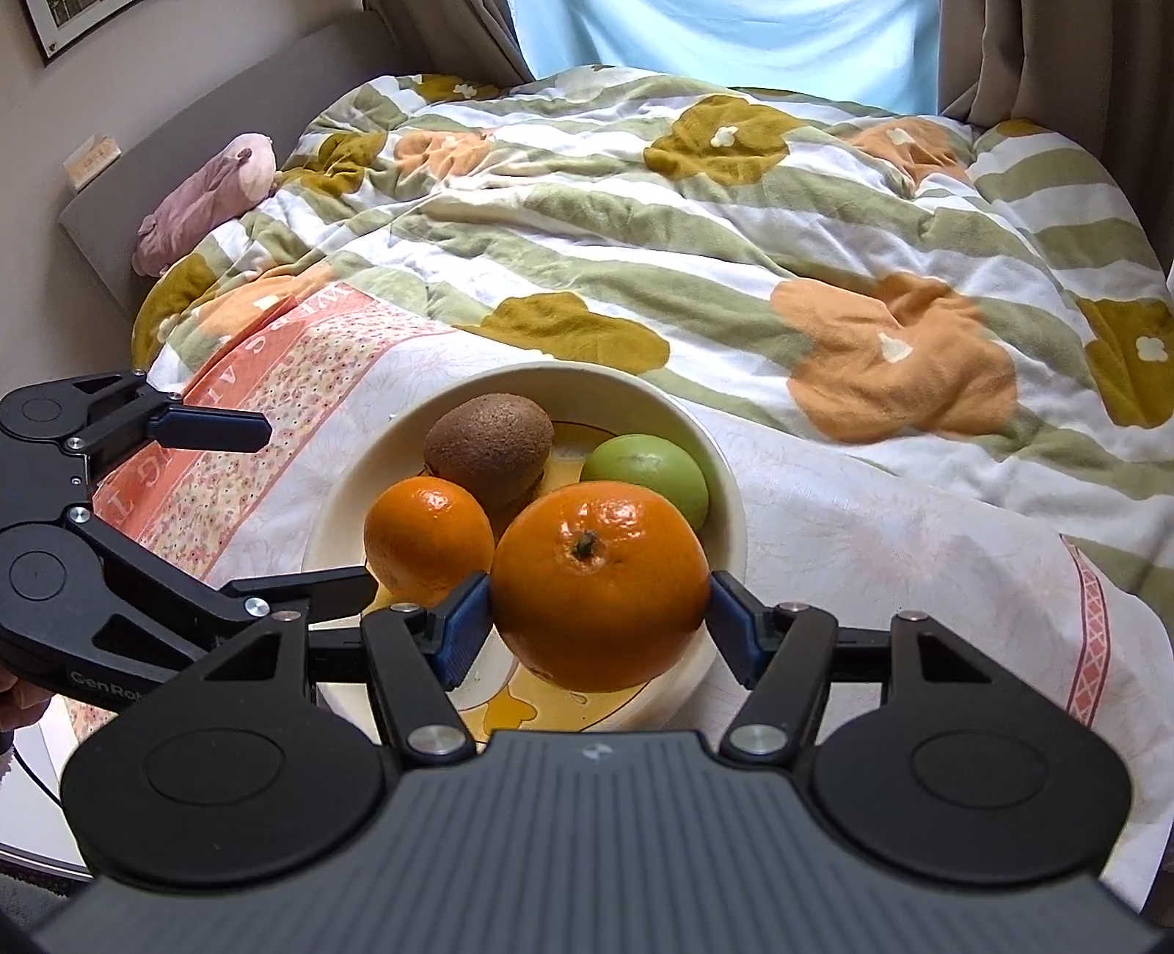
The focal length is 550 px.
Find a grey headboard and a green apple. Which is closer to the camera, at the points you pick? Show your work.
Grey headboard: at (279, 94), depth ≈ 104.8 cm
Green apple: at (650, 461), depth ≈ 20.7 cm
Comparison: 20.7 < 104.8
Answer: green apple
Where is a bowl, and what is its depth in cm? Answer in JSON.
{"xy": [593, 402], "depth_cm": 27.5}
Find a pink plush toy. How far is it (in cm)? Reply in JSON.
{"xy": [234, 180], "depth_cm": 87.8}
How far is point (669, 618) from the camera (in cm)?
11.8
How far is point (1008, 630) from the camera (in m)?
0.179
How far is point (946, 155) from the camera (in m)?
0.710
